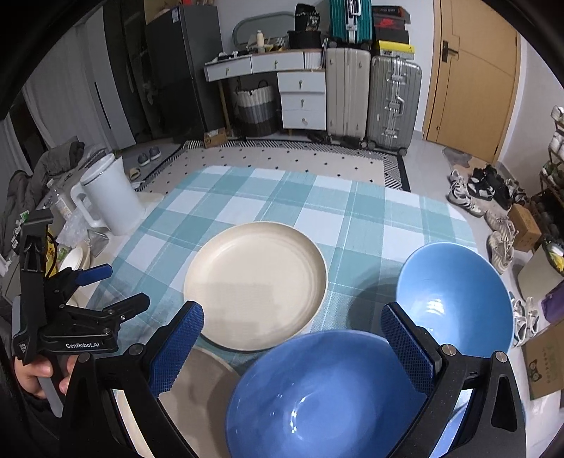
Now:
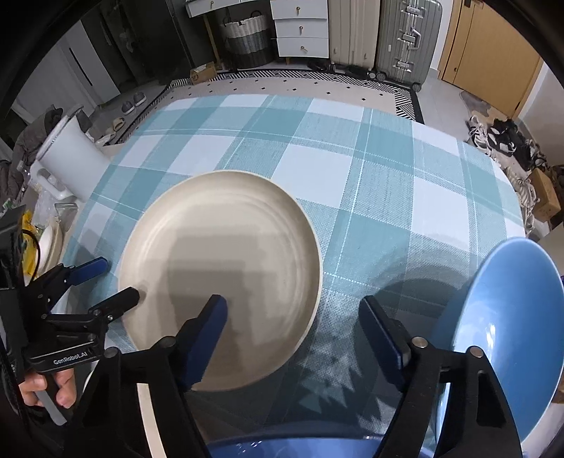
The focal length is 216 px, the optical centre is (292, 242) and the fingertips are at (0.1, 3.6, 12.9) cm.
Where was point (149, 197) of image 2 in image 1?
[202, 235]
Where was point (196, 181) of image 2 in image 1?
[242, 228]
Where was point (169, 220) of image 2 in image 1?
[222, 251]
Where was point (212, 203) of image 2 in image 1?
[254, 242]
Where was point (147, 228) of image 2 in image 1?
[205, 256]
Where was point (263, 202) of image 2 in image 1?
[290, 242]
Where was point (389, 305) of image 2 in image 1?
[369, 299]
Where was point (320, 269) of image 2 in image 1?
[327, 280]
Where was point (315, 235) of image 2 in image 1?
[324, 261]
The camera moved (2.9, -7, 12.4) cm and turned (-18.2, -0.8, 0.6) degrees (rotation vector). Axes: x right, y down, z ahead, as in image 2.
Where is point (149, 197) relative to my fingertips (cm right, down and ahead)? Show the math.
Match in image 1: (202, 235)
Lens distortion: too large to triangulate
Depth by eye ≈ 25.1 cm
Right of the camera ≈ -20.1 cm
Down from the camera ≈ -6.3 cm
Offset = (right, down, depth) - fingertips = (-20.1, -6.3, 25.1) - (0.1, 3.6, 12.9) = (-20.2, -9.9, 12.2) cm
Would the fingertips close on that exact spot? no
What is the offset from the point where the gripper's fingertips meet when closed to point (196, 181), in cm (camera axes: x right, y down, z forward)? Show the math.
Match in image 1: (242, 228)
Lens distortion: too large to triangulate
Depth by eye ≈ 21.8 cm
Right of the camera ≈ -10.7 cm
Down from the camera ≈ -6.8 cm
Offset = (right, down, depth) - fingertips = (-10.7, -6.8, 21.8) - (0.1, 3.6, 12.9) = (-10.8, -10.4, 8.9) cm
Would the fingertips close on that exact spot? no
